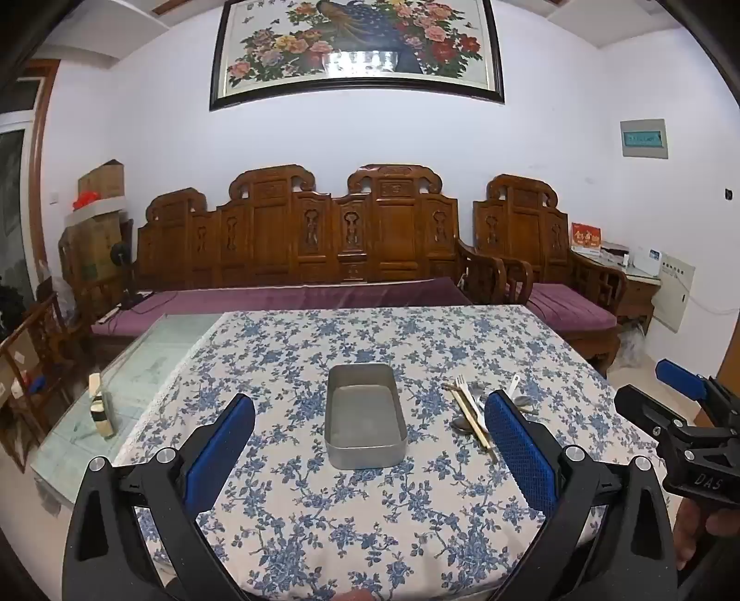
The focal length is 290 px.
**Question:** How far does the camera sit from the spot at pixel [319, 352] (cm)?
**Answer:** approximately 68.6 centimetres

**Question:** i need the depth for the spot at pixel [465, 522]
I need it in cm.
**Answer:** approximately 28.8 centimetres

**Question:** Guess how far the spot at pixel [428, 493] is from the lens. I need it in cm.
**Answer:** approximately 33.9 centimetres

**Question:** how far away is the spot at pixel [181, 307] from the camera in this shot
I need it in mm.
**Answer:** approximately 1246 millimetres

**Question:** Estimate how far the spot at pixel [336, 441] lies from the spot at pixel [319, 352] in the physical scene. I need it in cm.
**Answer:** approximately 28.4 centimetres

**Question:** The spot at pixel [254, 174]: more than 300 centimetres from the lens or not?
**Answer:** no

